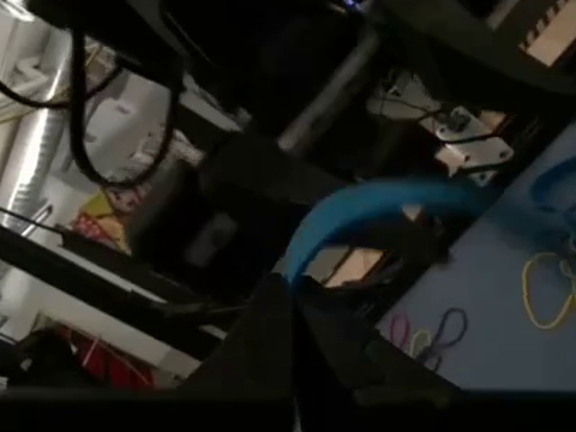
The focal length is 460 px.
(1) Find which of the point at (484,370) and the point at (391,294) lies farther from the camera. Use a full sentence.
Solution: Of the point at (484,370) and the point at (391,294), the one farther from the camera is the point at (391,294).
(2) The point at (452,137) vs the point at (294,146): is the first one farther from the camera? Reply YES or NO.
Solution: YES
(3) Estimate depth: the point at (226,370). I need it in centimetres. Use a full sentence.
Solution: The z-distance from the camera to the point at (226,370) is 6.1 cm.
